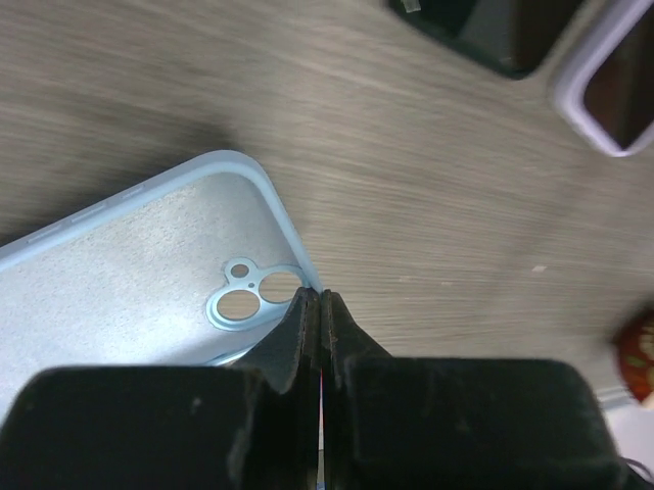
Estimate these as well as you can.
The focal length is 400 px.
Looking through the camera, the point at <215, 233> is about 5.6 inches away.
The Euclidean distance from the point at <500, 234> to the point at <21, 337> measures 9.0 inches.
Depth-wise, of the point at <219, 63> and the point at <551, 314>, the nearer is the point at <219, 63>.
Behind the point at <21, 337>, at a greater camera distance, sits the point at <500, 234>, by 3.3 inches.
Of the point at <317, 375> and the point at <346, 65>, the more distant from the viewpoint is the point at <346, 65>.
